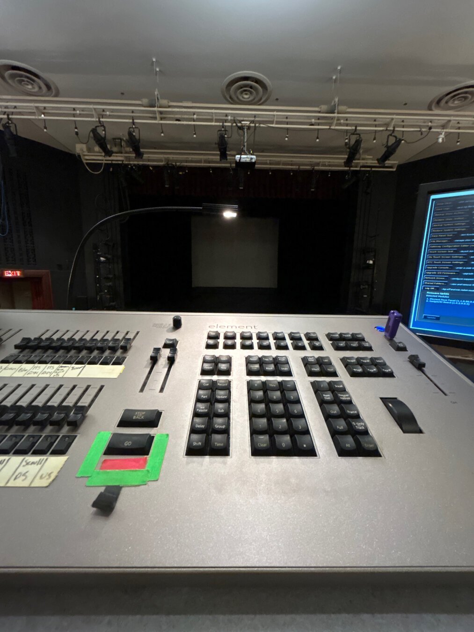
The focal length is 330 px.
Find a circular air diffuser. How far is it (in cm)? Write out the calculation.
Location: (246, 88)
Endpoints: (221, 88), (271, 89)
Apparent size = sqrt((271 - 221)^2 + (89 - 88)^2) = 50 px
True size: about 60.0 cm
Distance from the camera = focal length * true size / apparent size = 330 * 60.0 / 50 = 396.0 cm
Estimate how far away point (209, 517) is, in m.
0.832
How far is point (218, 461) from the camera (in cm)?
93.2
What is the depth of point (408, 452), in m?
0.959
